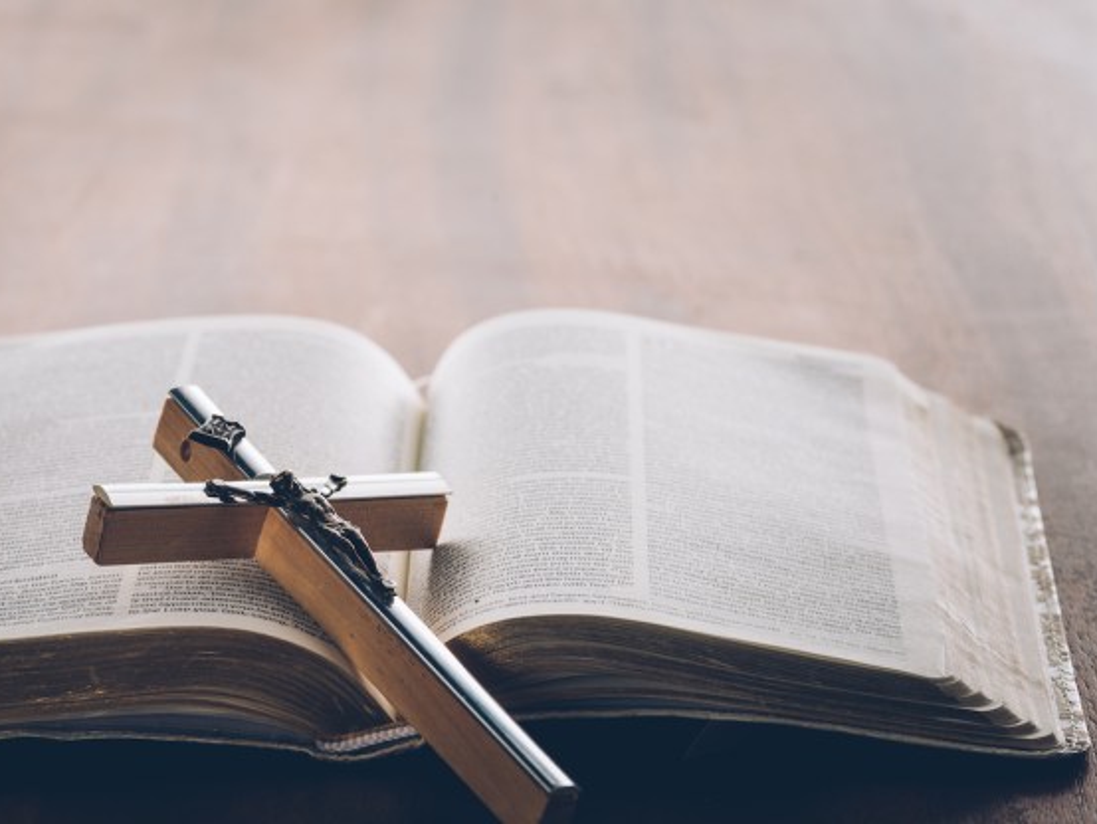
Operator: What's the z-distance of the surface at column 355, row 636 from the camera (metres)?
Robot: 0.511m
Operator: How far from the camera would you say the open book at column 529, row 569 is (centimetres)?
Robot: 52.8cm
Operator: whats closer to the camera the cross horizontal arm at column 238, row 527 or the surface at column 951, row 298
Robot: the cross horizontal arm at column 238, row 527
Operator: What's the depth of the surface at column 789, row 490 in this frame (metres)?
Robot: 0.565m
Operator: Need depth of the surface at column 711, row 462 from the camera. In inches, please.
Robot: 22.3in
